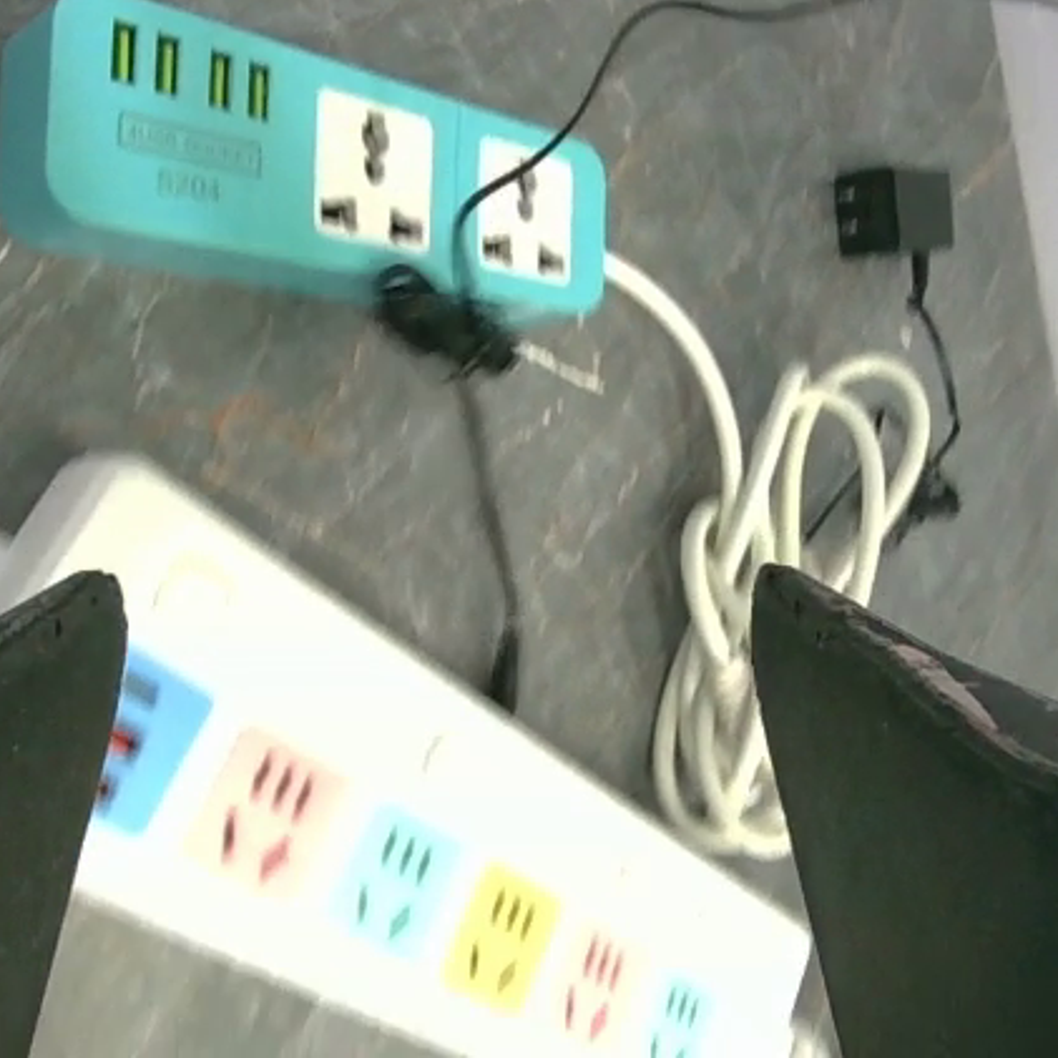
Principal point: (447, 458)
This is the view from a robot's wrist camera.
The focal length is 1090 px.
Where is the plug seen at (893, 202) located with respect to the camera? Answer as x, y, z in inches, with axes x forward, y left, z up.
17.2, -7.1, 4.1
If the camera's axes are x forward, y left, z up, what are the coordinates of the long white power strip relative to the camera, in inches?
9.9, 0.9, -3.4
